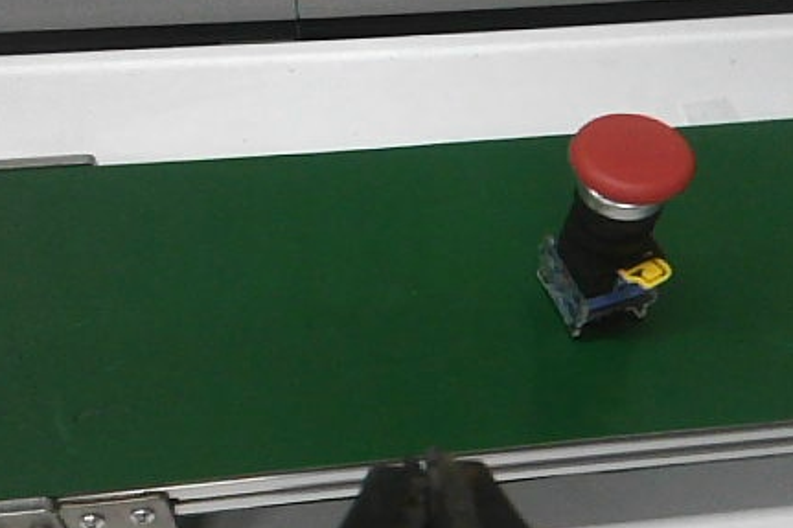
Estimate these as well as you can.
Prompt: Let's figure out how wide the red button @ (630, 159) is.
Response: Around 0.038 metres, I'd say.

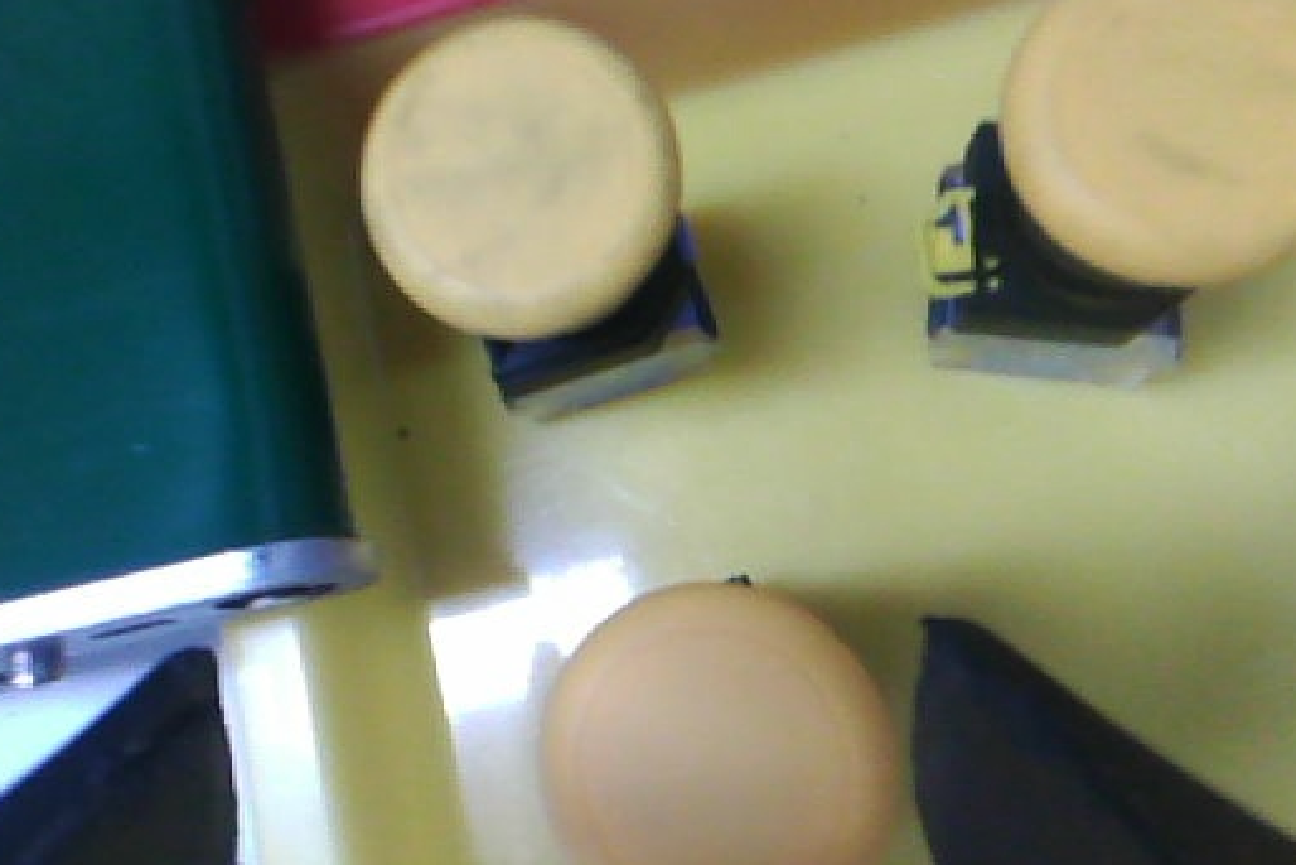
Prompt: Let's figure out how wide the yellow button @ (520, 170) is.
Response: Around 0.038 metres, I'd say.

